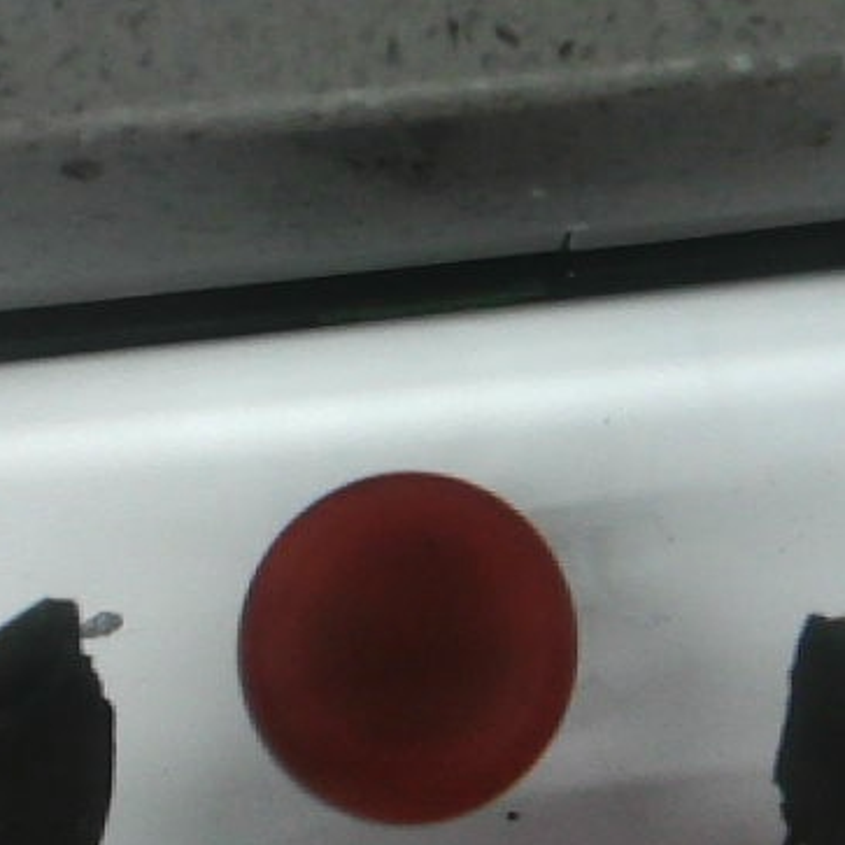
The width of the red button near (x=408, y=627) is 38 millimeters.
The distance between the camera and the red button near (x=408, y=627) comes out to 128 millimeters.
